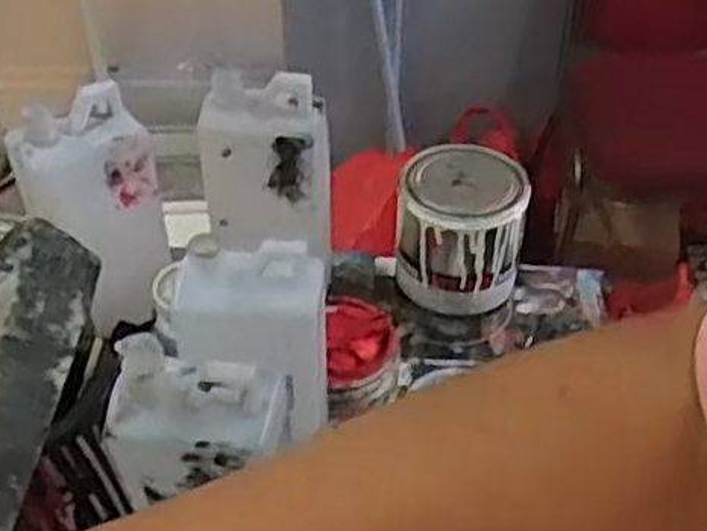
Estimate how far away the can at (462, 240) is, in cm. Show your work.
Edges: (462, 144), (462, 316)
Actual span ≈ 14.8 cm
Span in pixels = 316 - 144 = 172 px
Focal length ≈ 990 px
Distance = focal length · actual span / span in pixels = 990 · 14.8 / 172 = 85.2 cm
